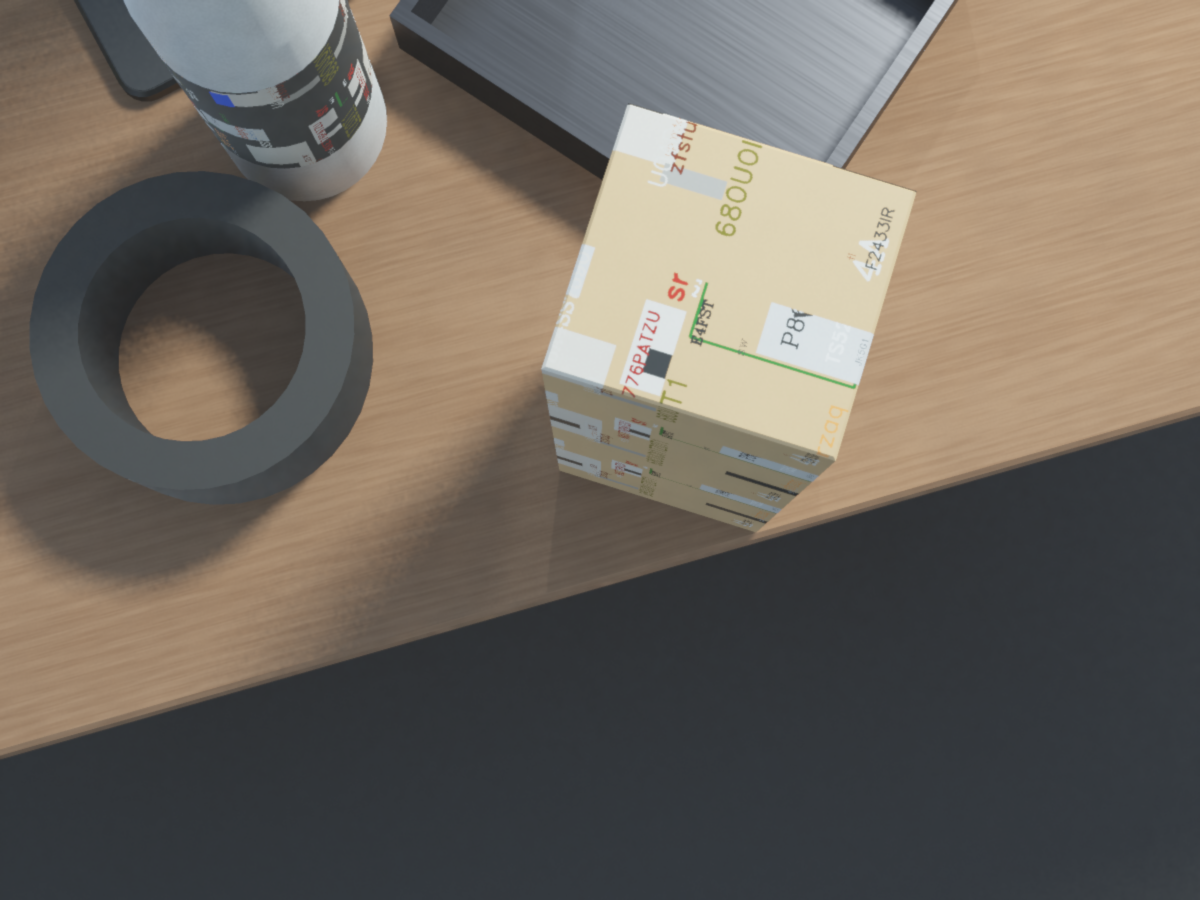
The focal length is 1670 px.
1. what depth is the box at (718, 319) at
Maybe 40.2 cm.
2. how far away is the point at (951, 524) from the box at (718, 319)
It comes to 106.8 cm.
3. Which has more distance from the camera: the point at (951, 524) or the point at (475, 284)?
The point at (951, 524) is further away.
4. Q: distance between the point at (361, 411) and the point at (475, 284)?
Just about 6.2 cm.
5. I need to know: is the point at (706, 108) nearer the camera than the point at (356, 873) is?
Yes.
